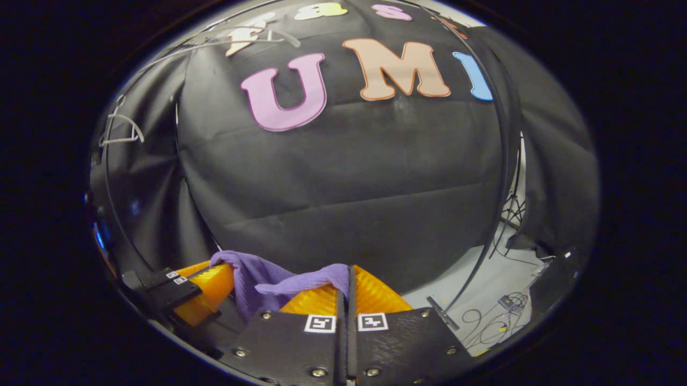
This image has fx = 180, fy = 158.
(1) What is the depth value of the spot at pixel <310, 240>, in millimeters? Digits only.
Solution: 569
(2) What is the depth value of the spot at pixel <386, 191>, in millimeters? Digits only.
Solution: 520
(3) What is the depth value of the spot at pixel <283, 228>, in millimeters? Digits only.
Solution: 552
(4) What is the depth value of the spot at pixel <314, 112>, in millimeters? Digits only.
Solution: 438
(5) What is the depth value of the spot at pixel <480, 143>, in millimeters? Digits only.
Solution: 470
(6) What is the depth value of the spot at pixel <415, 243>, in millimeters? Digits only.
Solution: 595
